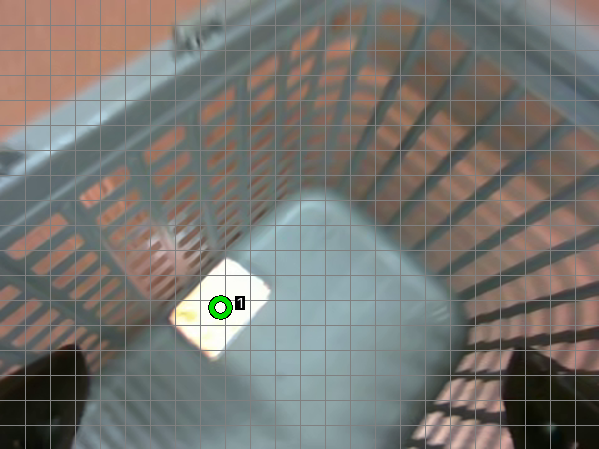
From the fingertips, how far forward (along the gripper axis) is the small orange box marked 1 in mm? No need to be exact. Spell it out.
Two hundred thirty-seven millimetres
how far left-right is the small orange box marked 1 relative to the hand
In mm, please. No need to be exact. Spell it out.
Sixty-four millimetres left
